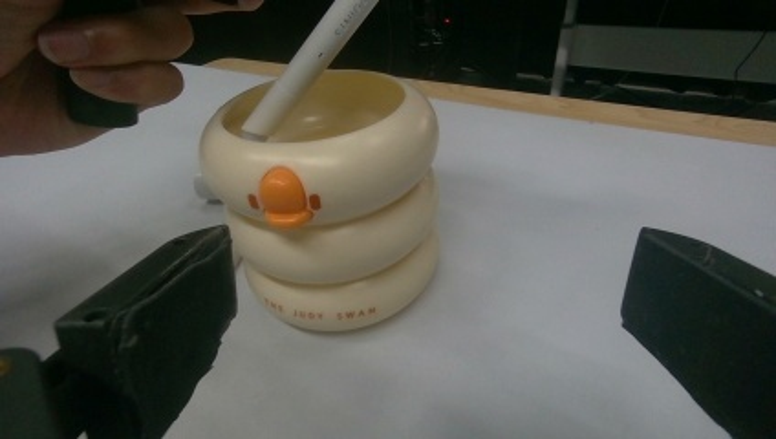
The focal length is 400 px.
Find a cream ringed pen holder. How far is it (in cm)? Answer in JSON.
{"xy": [326, 191], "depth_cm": 13.8}
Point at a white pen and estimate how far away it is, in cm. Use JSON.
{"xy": [290, 90], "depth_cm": 15.2}
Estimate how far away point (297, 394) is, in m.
0.17
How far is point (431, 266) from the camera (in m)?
0.20
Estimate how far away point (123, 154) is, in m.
0.37
